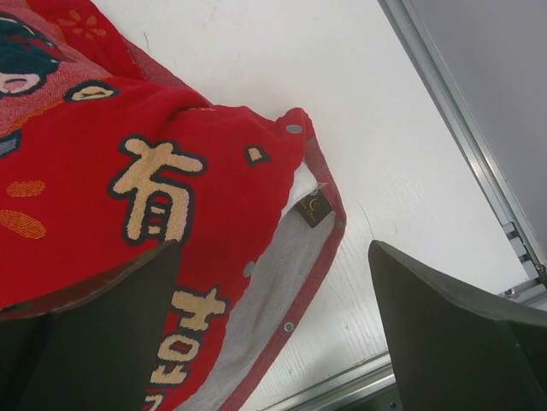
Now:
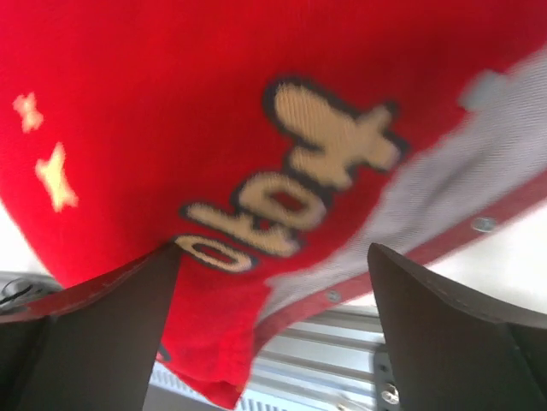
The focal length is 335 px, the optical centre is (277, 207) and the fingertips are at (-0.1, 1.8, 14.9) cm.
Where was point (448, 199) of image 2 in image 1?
[264, 319]
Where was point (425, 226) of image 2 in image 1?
[259, 341]
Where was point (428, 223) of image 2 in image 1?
[260, 338]
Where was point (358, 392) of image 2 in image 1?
out of view
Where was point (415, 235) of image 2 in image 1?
[256, 348]
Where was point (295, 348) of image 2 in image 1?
out of view
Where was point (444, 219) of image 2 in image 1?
[267, 332]
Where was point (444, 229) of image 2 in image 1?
[270, 338]
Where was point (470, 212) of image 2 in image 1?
[278, 322]
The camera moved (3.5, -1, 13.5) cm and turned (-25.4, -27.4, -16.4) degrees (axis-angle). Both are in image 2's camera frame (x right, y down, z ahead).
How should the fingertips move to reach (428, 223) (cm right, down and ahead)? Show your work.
Match in image 1: (260, 338)
Lens distortion: too large to triangulate
Estimated depth ≈ 18.3 cm
Right of the camera = (x − centre x) × depth ÷ focal length = (428 − 277) × 18.3 ÷ 335 = 8.2 cm
Down from the camera = (y − centre y) × depth ÷ focal length = (223 − 207) × 18.3 ÷ 335 = 0.9 cm
From the fingertips = (right, down, depth) − fingertips = (8.2, 0.9, 18.3) − (-0.1, 1.8, 14.9) = (8.3, -0.9, 3.4) cm
If I closed now, would that point be between the fingertips? no
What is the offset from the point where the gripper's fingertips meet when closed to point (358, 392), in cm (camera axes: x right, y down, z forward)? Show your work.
Match in image 1: out of view, so can't triangulate
Estimated depth ≈ 29.5 cm
Right of the camera ≈ 7.2 cm
Down from the camera ≈ 16.5 cm
From the fingertips = (right, down, depth) − fingertips = (7.2, 16.5, 29.5) − (-0.1, 1.8, 14.9) = (7.3, 14.7, 14.6) cm
If I closed now, would that point be between the fingertips? no
